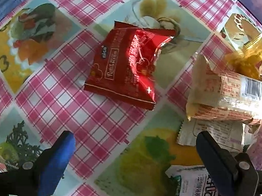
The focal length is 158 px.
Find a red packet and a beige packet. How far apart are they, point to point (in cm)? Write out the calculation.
Red packet: pixel (129, 64), depth ≈ 12.9 cm
Beige packet: pixel (225, 92), depth ≈ 11.9 cm
Offset across the image ≈ 8.4 cm
Depth offset = 12.9 - 11.9 = 1.0 cm
Straight-line distance = sqrt(offset across the image^2 + depth offset^2) = sqrt(8.4^2 + 1.0^2) = 8.5 cm
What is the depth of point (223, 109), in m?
0.121
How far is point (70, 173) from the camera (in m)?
0.135
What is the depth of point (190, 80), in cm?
17.4
